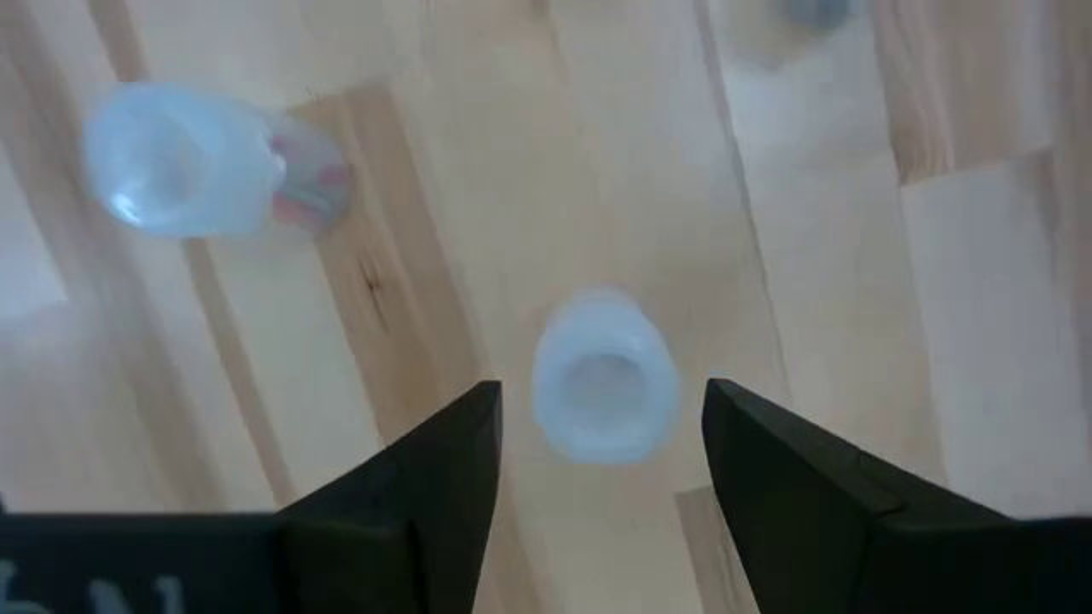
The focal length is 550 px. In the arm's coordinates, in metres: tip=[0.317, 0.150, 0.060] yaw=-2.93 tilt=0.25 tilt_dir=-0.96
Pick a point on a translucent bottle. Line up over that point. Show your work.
Translucent bottle: pixel (596, 379)
Where the gripper would land: (608, 392)
Offset right in the picture ≈ -0.003 m
Offset up in the picture ≈ 0.003 m
Picture right, in the arm's axes = (cos(yaw), sin(yaw)) = (cos(-2.93), sin(-2.93)) = (-0.978, -0.210)
Picture up, in the arm's axes = (-sin(yaw), cos(yaw)) = (0.210, -0.978)
Move = offset right × picture right + offset up × picture up = -0.003 × (-0.978, -0.210) + 0.003 × (0.210, -0.978) = (0.004, -0.002) m
Target = tip + move = (0.317, 0.150) + (0.004, -0.002) = (0.321, 0.148) m
Distance to move = √(0.004² + (-0.002)²) = 0.004 m
Lined up before moving (within 0.02 m)? 0.004 < 0.02, so yes
